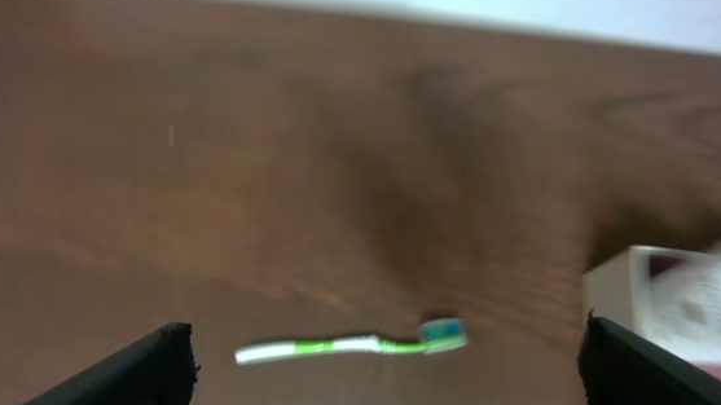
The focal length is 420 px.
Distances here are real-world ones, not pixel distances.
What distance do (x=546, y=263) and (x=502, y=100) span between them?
0.591 feet

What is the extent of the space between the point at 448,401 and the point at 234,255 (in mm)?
225

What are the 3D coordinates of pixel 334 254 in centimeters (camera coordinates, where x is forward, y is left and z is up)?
(39.0, 2.3, -4.7)

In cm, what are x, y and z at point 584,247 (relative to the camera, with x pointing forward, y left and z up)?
(37.7, -20.6, -4.2)

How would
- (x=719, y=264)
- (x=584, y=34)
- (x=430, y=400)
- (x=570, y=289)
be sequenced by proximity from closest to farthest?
(x=719, y=264)
(x=430, y=400)
(x=570, y=289)
(x=584, y=34)

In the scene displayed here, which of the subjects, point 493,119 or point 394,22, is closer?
point 493,119

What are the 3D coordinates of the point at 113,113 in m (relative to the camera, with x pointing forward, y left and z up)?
(0.469, 0.272, 0.098)

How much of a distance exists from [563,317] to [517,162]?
15.3 centimetres

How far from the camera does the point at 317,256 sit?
391 mm

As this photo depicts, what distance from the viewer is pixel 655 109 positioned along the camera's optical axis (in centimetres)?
42.8

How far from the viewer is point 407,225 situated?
0.397 meters

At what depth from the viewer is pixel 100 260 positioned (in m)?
0.402

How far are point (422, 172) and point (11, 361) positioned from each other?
0.399 meters

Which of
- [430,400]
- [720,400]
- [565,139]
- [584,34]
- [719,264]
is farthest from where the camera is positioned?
[584,34]

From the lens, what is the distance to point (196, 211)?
1.366ft

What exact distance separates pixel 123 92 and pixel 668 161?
0.587 metres

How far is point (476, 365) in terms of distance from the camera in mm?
346

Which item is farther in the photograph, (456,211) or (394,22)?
(394,22)

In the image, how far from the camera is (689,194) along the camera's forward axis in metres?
0.391

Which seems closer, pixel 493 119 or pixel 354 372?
pixel 354 372

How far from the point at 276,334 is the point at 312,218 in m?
0.109

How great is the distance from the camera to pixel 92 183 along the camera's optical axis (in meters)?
0.436

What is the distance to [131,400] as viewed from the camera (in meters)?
0.076
